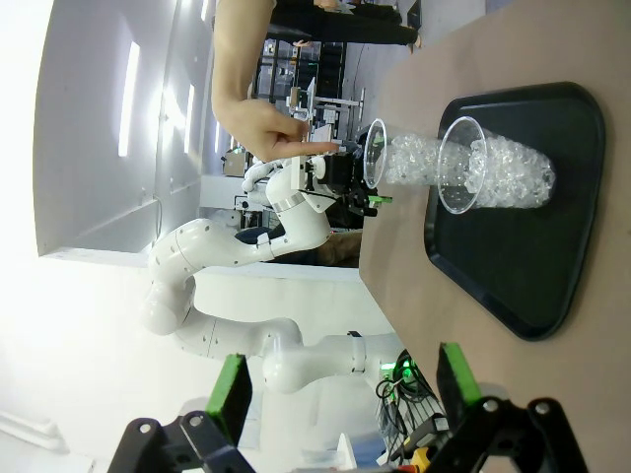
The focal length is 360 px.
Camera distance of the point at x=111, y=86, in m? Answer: ~2.552 m.
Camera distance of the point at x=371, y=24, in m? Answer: ~2.596 m.
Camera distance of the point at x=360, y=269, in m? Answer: ~1.004 m.
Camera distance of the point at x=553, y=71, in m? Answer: ~0.283 m.
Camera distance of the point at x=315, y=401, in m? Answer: ~2.141 m.
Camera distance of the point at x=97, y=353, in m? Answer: ~1.884 m.
